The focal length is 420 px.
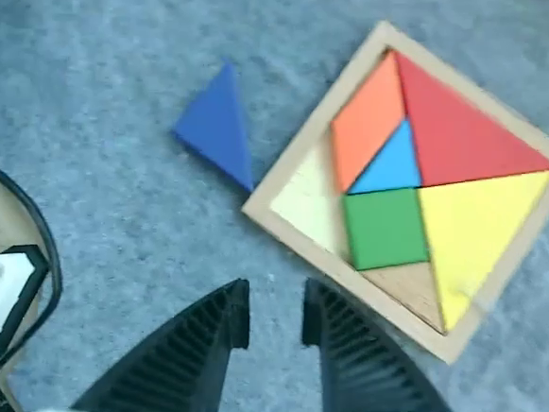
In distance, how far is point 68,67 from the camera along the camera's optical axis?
20.7 cm

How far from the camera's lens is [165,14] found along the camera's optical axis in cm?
21.2

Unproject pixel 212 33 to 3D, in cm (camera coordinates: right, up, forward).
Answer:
(-3.1, 8.5, 21.2)

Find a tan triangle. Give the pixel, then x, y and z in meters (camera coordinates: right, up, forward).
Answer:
[415, 288], at (0.065, -0.038, 0.197)

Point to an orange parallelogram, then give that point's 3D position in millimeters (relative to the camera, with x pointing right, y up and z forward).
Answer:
[369,118], at (45, 41, 203)

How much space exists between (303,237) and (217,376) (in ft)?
0.358

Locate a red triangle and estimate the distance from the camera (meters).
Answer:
(462, 136), 0.204 meters

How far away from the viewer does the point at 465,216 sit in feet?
0.659

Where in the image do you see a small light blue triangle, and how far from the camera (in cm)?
(389, 165), 20.1 cm

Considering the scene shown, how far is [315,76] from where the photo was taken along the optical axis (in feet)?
0.699

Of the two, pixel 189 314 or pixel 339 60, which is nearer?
pixel 189 314

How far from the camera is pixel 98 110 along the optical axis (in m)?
0.206

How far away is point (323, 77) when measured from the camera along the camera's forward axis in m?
0.213

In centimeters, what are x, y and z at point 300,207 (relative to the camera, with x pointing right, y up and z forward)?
(1.3, -0.1, 20.5)

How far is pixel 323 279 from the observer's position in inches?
8.03

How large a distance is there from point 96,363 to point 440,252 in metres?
0.167

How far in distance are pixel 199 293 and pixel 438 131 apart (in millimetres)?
137

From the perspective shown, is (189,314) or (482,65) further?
(482,65)

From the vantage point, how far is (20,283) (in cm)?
18.2

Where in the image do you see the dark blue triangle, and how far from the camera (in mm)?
(216, 132), 199 mm

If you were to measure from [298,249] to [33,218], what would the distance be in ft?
0.407

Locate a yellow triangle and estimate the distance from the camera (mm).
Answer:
[476,231], 201 mm
